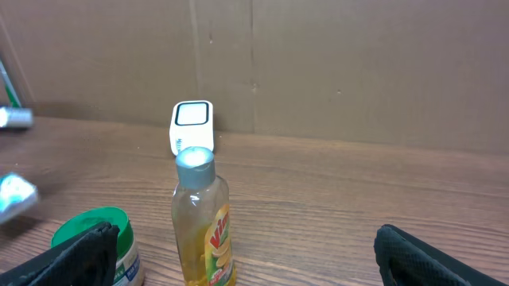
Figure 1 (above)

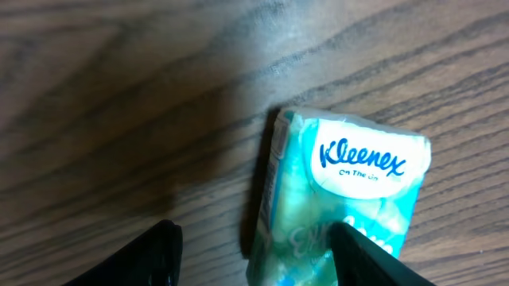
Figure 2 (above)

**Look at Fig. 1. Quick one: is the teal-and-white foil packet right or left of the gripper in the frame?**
Left

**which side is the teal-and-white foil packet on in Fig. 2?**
Right

